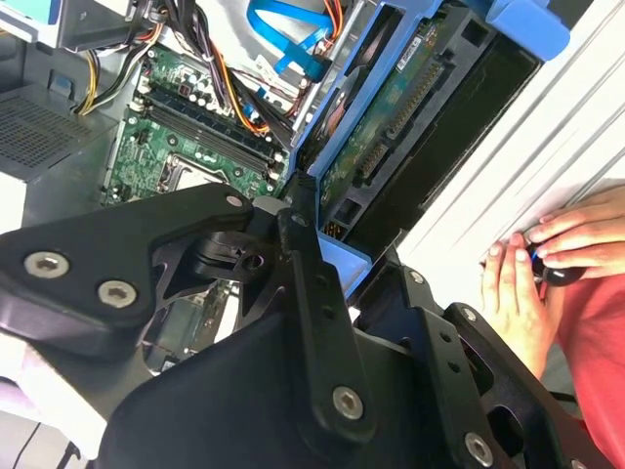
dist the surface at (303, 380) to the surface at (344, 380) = 0.8 centimetres.
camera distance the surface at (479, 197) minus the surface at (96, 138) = 7.9 centimetres.
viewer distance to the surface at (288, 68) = 33.0 centimetres.
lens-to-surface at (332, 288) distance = 9.3 centimetres.
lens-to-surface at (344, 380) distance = 7.0 centimetres.
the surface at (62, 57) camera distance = 38.0 centimetres.
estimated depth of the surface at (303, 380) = 6.9 centimetres.
